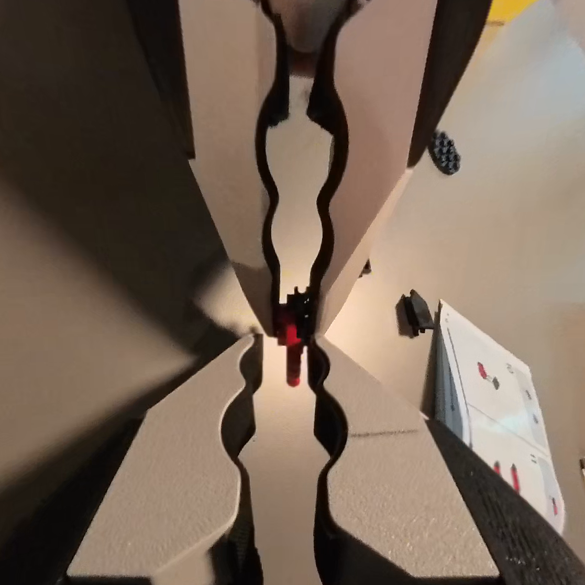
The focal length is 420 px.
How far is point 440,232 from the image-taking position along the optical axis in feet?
0.944

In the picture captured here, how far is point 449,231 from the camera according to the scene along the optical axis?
29.5 centimetres

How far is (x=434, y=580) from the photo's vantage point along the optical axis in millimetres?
56

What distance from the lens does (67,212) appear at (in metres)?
0.145

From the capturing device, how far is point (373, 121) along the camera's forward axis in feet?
0.430

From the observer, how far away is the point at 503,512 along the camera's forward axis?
0.068 m

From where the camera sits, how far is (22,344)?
4.74 inches

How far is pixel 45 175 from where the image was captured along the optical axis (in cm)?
14.6
